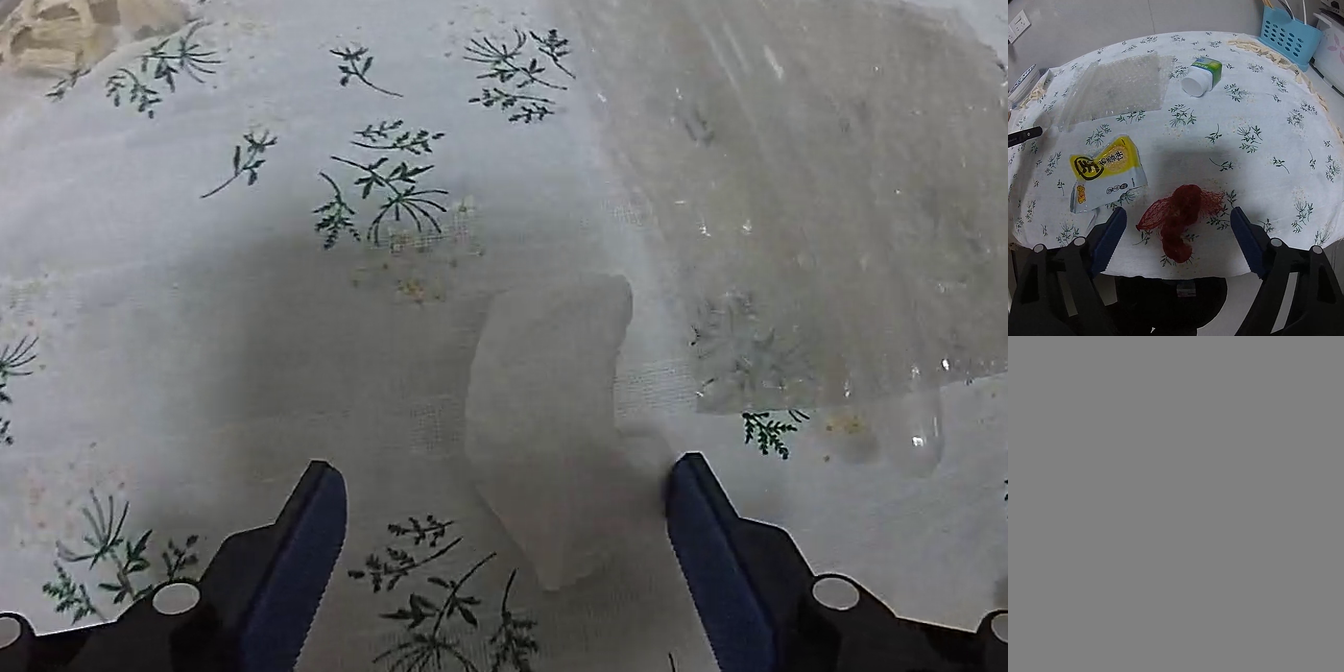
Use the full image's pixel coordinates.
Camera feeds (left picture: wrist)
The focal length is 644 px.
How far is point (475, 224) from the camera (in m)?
0.170
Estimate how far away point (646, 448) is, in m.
0.149
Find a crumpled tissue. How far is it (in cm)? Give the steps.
Location: (549, 427)
Edge pixels: (523, 286), (601, 565)
Span in pixels = √((601 - 523)² + (565 - 286)²) = 290 px
Actual span ≈ 7.1 cm
Distance = focal length × actual span / span in pixels = 644 × 7.1 / 290 = 15.8 cm
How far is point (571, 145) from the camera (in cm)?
18.5
